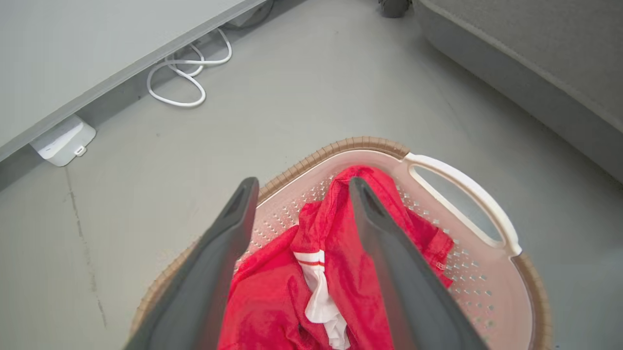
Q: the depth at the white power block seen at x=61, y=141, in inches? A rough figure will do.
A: about 16 in
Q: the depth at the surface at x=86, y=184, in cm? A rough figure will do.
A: about 41 cm
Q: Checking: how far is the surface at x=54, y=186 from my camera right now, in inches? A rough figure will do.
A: about 16 in
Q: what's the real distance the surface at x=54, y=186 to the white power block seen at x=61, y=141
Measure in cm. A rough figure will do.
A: about 8 cm
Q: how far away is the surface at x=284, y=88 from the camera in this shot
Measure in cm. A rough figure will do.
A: about 47 cm
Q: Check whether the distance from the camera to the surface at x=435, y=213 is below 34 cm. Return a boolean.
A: true
